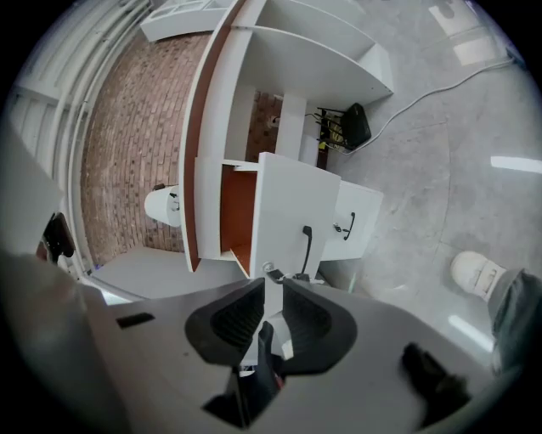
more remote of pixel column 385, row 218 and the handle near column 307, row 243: pixel column 385, row 218
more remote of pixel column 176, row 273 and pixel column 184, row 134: pixel column 176, row 273
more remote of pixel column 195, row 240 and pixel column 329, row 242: pixel column 329, row 242
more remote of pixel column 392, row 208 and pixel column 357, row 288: pixel column 357, row 288
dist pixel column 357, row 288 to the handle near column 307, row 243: 58 cm
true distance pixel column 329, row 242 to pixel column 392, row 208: 31 cm
